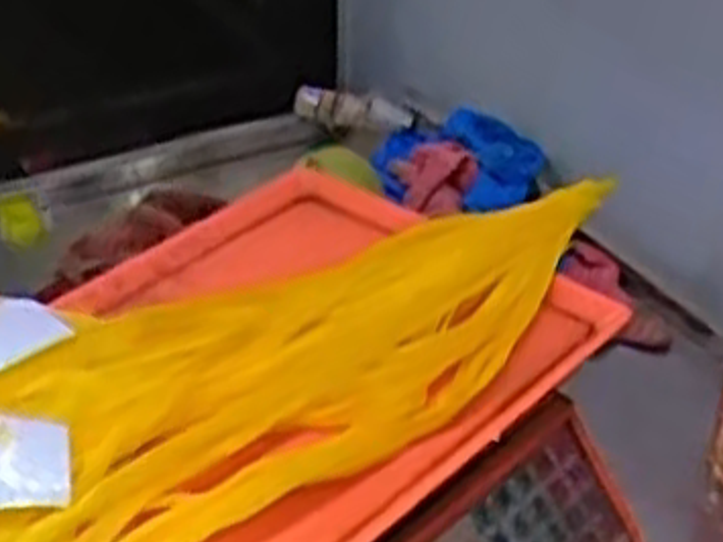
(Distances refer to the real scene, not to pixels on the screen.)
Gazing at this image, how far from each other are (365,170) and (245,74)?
421 mm

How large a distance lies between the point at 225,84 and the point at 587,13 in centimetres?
43.0

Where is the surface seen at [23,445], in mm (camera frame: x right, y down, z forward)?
(-143, 74, 577)

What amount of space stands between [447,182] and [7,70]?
72.2cm

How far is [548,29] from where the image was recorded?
1223 mm

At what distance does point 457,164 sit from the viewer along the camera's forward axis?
3.410 feet

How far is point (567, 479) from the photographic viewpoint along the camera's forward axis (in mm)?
690

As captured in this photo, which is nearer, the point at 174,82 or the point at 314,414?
the point at 314,414

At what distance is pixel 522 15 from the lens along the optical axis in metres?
1.237

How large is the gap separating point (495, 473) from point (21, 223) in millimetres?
516

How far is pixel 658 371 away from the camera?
879mm

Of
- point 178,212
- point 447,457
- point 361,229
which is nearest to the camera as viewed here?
point 447,457

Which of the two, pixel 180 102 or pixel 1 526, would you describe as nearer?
pixel 1 526

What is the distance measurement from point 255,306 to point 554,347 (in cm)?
15.8

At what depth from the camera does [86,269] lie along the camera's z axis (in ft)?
3.050

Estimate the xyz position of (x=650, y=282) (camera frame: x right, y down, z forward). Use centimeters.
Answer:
(21.7, 0.8, 99.5)

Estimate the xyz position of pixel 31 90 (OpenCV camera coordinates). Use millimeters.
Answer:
(-375, -206, 1566)

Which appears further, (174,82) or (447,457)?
(174,82)

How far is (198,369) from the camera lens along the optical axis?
25.62 inches

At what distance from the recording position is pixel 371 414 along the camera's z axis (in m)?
0.634

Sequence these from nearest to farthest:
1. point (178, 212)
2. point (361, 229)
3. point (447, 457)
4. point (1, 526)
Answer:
point (1, 526)
point (447, 457)
point (361, 229)
point (178, 212)

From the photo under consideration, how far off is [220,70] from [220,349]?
0.800 meters

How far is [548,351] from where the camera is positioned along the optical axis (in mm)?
691
